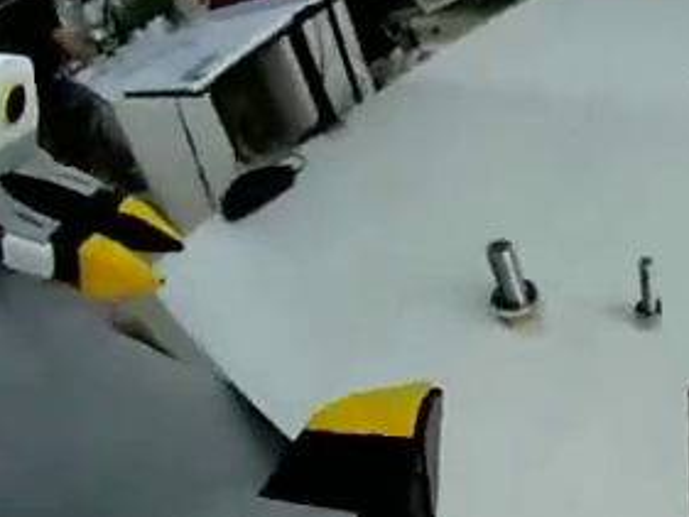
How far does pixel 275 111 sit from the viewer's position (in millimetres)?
2582

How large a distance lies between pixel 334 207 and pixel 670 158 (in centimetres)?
37.1

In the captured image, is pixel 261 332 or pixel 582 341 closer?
pixel 582 341

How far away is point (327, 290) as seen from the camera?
19.42 inches

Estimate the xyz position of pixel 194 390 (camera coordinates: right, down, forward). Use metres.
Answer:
(-0.147, 0.124, 0.465)

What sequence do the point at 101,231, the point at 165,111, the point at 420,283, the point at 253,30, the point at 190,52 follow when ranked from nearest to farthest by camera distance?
the point at 101,231 < the point at 420,283 < the point at 253,30 < the point at 190,52 < the point at 165,111

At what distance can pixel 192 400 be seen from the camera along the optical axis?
458 mm

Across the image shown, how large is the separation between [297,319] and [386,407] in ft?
1.267

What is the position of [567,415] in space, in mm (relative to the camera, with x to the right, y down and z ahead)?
(132, 104, 299)

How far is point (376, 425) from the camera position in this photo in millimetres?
93

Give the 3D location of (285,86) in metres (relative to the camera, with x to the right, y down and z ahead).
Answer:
(-0.324, -0.816, 2.488)

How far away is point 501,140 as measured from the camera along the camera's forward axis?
570 mm

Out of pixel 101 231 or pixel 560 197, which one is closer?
pixel 101 231

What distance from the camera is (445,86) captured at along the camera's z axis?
2.456 ft

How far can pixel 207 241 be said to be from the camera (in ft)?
2.185

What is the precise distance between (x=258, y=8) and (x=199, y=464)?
0.729 metres

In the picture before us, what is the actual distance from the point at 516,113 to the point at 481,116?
0.154 ft

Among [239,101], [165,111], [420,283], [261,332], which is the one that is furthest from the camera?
[239,101]

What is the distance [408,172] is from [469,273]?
20.0 centimetres

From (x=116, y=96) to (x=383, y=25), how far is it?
143.5cm

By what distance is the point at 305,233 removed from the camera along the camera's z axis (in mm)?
584

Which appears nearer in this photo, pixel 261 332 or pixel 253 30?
pixel 261 332

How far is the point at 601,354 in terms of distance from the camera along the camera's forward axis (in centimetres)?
31.7
